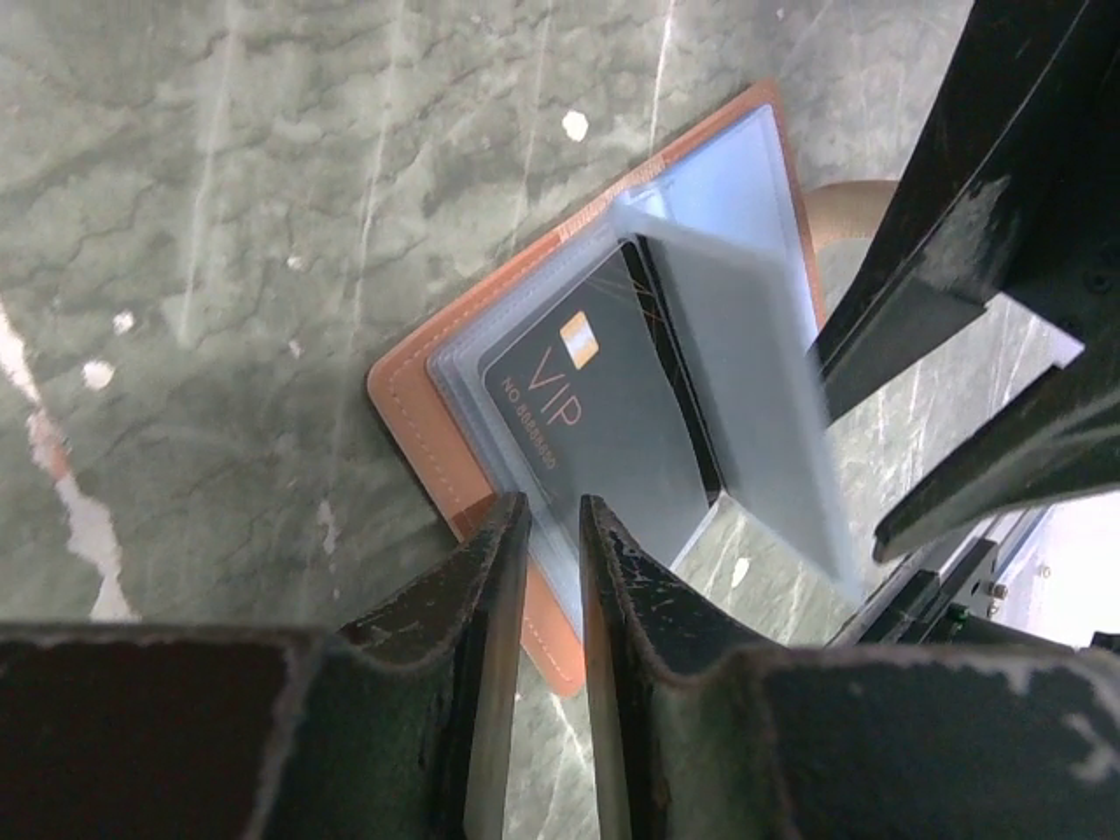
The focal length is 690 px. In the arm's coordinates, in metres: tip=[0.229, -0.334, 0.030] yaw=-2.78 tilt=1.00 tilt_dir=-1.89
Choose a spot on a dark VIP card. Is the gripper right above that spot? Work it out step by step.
Dark VIP card: pixel (581, 392)
Spot straight below the gripper: (536, 503)
Error right in the image ≈ 0.013 m
Error up in the image ≈ 0.024 m
Image right, in the arm's axes = (cos(yaw), sin(yaw)) = (cos(-2.78), sin(-2.78)) = (-0.935, -0.354)
Image up, in the arm's axes = (-sin(yaw), cos(yaw)) = (0.354, -0.935)
Move = error right · image right + error up · image up = 0.013 · (-0.935, -0.354) + 0.024 · (0.354, -0.935) = (-0.004, -0.027) m
New position = tip + move = (0.229, -0.334) + (-0.004, -0.027) = (0.225, -0.361) m
Distance to move = √((-0.004)² + (-0.027)²) = 0.027 m
Lined up (within 0.02 m)? 0.027 ≥ 0.02, so no
